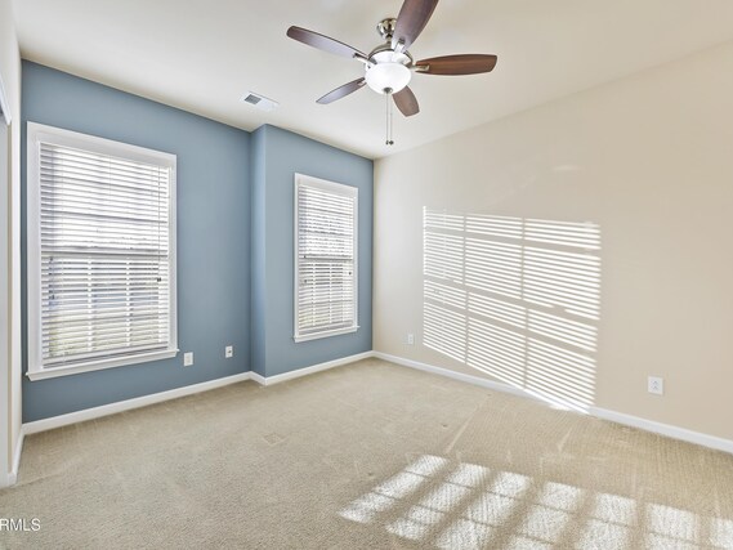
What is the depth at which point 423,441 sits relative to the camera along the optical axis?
2.60 m

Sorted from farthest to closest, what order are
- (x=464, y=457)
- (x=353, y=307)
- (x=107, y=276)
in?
1. (x=353, y=307)
2. (x=107, y=276)
3. (x=464, y=457)

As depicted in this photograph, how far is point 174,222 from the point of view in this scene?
127 inches

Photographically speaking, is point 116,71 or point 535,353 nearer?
point 116,71

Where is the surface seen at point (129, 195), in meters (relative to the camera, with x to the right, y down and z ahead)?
(-2.04, -0.69, 2.96)

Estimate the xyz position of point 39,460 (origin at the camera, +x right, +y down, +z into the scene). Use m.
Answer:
(-2.08, 1.18, 2.17)

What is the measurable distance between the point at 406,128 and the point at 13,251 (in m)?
3.39

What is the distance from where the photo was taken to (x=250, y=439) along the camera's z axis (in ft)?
8.34

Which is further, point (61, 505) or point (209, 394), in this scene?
point (209, 394)

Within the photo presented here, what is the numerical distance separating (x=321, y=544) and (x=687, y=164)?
3374 millimetres

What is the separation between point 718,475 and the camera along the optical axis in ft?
7.38

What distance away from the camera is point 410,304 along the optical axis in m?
4.48

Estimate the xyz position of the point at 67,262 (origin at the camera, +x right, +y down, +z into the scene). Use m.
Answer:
(-2.30, -0.10, 2.64)

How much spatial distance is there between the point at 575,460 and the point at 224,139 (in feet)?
13.3

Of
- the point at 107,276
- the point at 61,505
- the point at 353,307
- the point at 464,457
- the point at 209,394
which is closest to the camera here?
the point at 61,505

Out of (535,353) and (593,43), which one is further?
(535,353)

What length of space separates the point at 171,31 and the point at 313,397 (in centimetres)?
306

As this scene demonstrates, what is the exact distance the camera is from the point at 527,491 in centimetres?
204

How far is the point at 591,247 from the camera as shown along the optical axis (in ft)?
10.2

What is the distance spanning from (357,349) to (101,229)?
3124 millimetres

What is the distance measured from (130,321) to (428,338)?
307 centimetres

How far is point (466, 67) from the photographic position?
2191mm

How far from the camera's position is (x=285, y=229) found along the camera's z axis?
3.88 m
